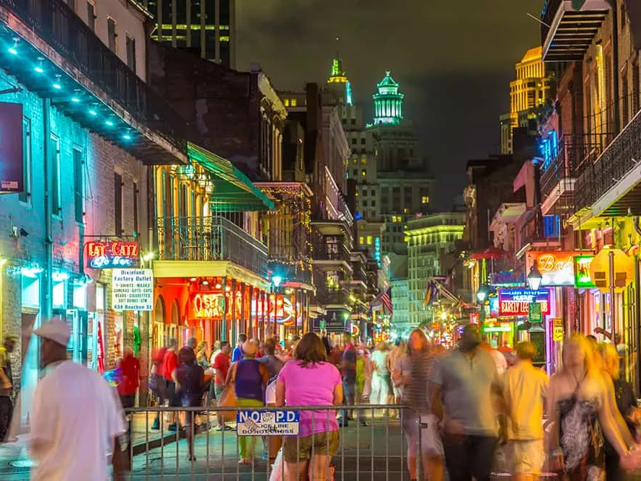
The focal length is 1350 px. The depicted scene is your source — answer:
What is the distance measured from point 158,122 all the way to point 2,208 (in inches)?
364

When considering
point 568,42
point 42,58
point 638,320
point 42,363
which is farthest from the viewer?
point 568,42

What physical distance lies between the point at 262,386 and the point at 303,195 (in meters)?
38.5

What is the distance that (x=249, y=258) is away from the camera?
39.4m

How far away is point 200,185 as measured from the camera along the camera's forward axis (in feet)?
131

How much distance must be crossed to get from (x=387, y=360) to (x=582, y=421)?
2002 centimetres

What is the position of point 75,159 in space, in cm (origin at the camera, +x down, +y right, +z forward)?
(-158, -480, 2633)

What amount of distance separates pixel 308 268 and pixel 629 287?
33335 mm

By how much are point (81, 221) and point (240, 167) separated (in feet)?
87.7

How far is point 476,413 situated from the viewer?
38.2 feet

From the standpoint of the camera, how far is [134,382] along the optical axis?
24.2m

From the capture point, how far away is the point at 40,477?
8.10 meters

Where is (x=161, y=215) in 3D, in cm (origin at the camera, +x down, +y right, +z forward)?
(-65, -410, 3458)

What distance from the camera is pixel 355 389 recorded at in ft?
99.7

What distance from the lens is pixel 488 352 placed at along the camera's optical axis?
12.0 m

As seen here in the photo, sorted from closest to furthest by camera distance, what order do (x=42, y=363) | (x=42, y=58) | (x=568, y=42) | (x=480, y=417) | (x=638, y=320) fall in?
(x=42, y=363), (x=480, y=417), (x=42, y=58), (x=638, y=320), (x=568, y=42)

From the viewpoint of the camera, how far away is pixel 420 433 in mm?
13026

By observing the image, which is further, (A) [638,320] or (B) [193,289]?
(B) [193,289]

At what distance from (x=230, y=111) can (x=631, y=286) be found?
26722 millimetres

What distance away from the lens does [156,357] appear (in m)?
27.1

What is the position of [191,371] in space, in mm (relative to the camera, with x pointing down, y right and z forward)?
(2166, -2130, 22197)

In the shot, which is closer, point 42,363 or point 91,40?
point 42,363

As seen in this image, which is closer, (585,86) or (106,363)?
(106,363)
